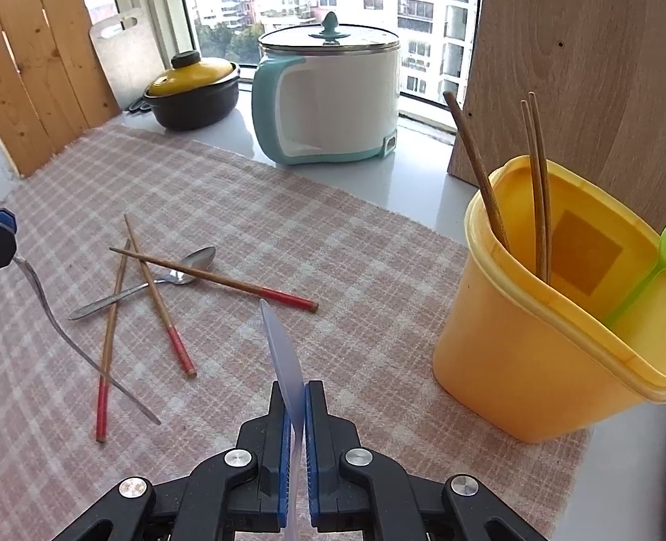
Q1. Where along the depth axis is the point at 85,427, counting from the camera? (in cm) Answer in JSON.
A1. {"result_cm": 19.7}

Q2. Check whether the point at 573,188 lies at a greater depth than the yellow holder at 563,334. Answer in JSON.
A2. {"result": true}

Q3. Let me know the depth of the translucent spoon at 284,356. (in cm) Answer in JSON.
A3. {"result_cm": 10.9}

